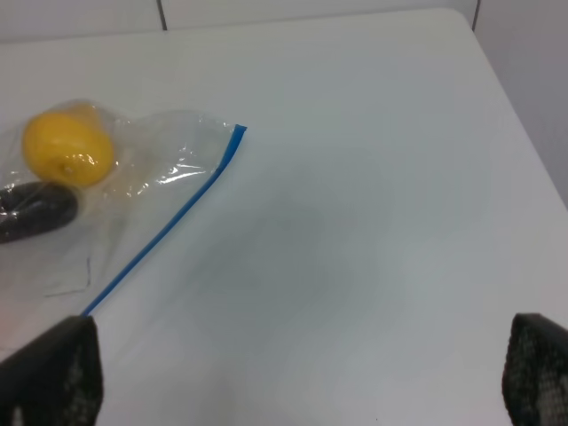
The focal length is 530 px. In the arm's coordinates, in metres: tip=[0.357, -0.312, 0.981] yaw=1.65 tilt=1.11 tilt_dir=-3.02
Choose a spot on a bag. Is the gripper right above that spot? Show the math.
Bag: pixel (132, 191)
Where the gripper would land: below the image
Gap right in the image: about -0.172 m
Gap up in the image: about 0.307 m
Image right, in the arm's axes = (cos(yaw), sin(yaw)) = (cos(1.65), sin(1.65)) = (-0.079, 0.997)
Image up, in the arm's axes = (-sin(yaw), cos(yaw)) = (-0.997, -0.079)
Move = gap right * image right + gap up * image up = -0.172 * (-0.079, 0.997) + 0.307 * (-0.997, -0.079) = (-0.292, -0.196) m
New position = tip + move = (0.357, -0.312) + (-0.292, -0.196) = (0.065, -0.508) m
Length of the move = sqrt((-0.292)^2 + (-0.196)^2) = 0.352 m
Lined up (within 0.02 m)? 0.352 >= 0.02, so no
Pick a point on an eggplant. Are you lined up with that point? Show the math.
Eggplant: pixel (32, 210)
Where the gripper would land: below the image
Gap right in the image: about -0.256 m
Gap up in the image: about 0.276 m
Image right, in the arm's axes = (cos(yaw), sin(yaw)) = (cos(1.65), sin(1.65)) = (-0.079, 0.997)
Image up, in the arm's axes = (-sin(yaw), cos(yaw)) = (-0.997, -0.079)
Move = gap right * image right + gap up * image up = -0.256 * (-0.079, 0.997) + 0.276 * (-0.997, -0.079) = (-0.255, -0.277) m
New position = tip + move = (0.357, -0.312) + (-0.255, -0.277) = (0.102, -0.589) m
Length of the move = sqrt((-0.255)^2 + (-0.277)^2) = 0.377 m
Lined up (within 0.02 m)? 0.377 >= 0.02, so no
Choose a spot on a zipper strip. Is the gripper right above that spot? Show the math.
Zipper strip: pixel (168, 227)
Where the gripper would land: below the image
Gap right in the image: about -0.130 m
Gap up in the image: about 0.257 m
Image right, in the arm's axes = (cos(yaw), sin(yaw)) = (cos(1.65), sin(1.65)) = (-0.079, 0.997)
Image up, in the arm's axes = (-sin(yaw), cos(yaw)) = (-0.997, -0.079)
Move = gap right * image right + gap up * image up = -0.130 * (-0.079, 0.997) + 0.257 * (-0.997, -0.079) = (-0.246, -0.150) m
New position = tip + move = (0.357, -0.312) + (-0.246, -0.150) = (0.111, -0.462) m
Length of the move = sqrt((-0.246)^2 + (-0.150)^2) = 0.288 m
Lined up (within 0.02 m)? 0.288 >= 0.02, so no
